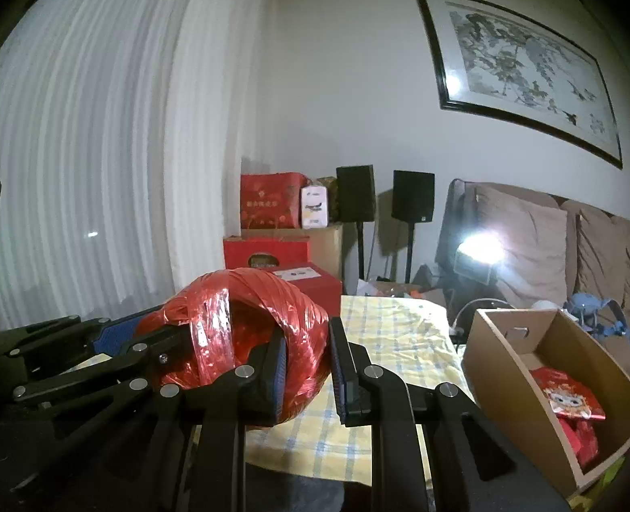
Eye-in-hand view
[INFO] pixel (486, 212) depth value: 0.84 m
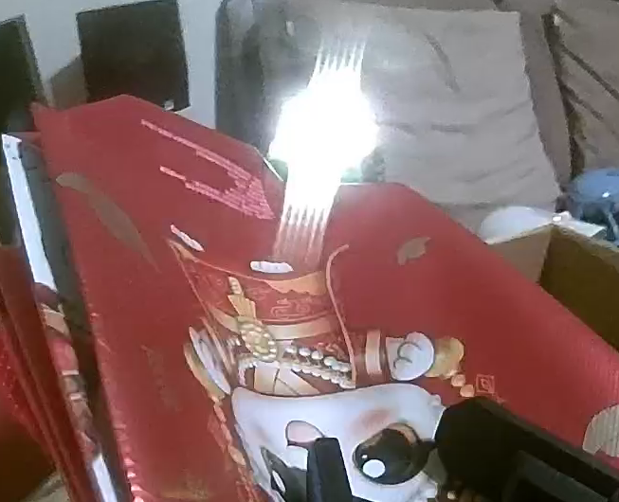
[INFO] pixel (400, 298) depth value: 0.17 m
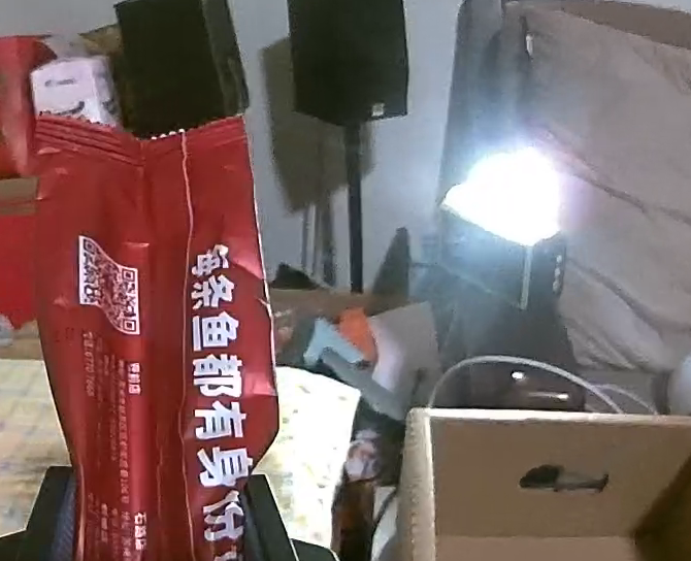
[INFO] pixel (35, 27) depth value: 1.10 m
